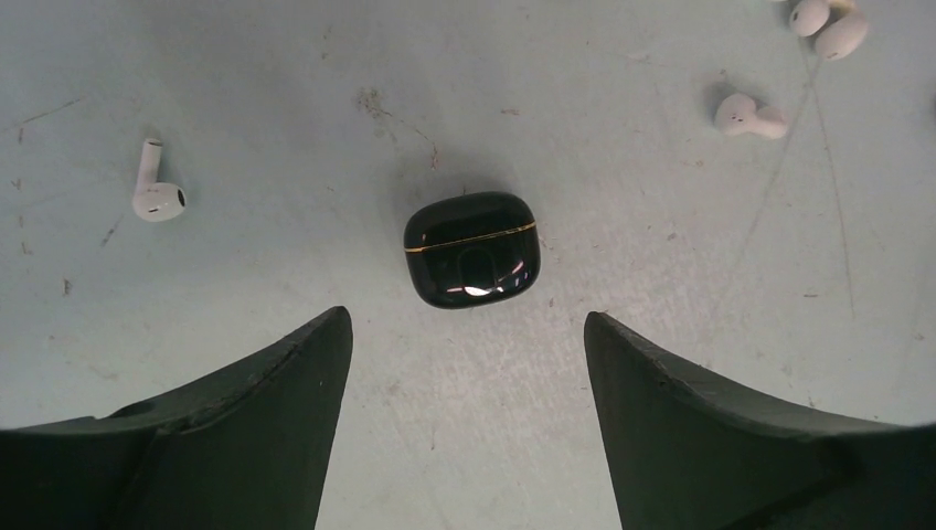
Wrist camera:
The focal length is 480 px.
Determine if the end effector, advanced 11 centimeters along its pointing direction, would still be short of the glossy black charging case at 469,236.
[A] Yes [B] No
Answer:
[B]
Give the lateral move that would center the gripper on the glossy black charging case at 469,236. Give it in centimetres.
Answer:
right by 0.2 centimeters
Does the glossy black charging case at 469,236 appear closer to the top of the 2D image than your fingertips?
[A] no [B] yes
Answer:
[B]
